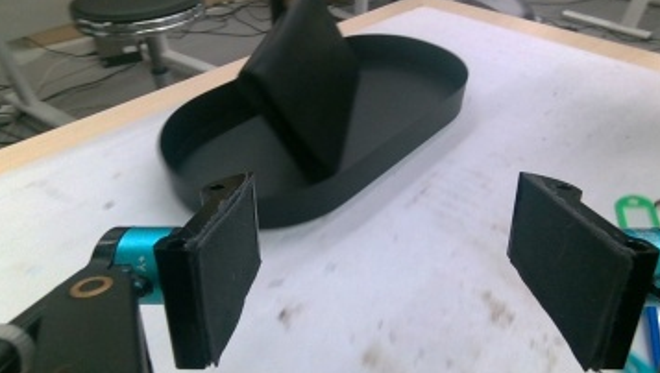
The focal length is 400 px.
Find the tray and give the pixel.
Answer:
[402, 130]

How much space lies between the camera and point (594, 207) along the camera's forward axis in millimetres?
272

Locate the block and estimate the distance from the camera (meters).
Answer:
(315, 76), 0.311 meters

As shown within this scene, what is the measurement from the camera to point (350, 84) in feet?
1.26

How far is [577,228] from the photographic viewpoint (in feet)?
0.26

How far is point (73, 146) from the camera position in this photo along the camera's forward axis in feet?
1.12

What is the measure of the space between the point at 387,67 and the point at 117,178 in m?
0.29

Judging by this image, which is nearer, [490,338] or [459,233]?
[490,338]

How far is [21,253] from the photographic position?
25.4 cm

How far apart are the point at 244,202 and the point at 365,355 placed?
0.13 m

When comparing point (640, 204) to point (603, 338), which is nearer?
point (603, 338)

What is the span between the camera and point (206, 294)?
76mm

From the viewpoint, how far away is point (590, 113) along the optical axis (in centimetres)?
36.8

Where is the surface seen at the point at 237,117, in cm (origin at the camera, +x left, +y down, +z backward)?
(8.2, -6.2, -36.4)

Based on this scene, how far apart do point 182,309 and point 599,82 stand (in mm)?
482

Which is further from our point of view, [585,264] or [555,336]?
[555,336]

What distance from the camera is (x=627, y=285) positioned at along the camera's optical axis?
6.6 cm

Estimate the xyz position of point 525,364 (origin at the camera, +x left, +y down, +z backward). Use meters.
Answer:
(-0.097, 0.089, -0.191)

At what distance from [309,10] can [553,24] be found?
252.4cm
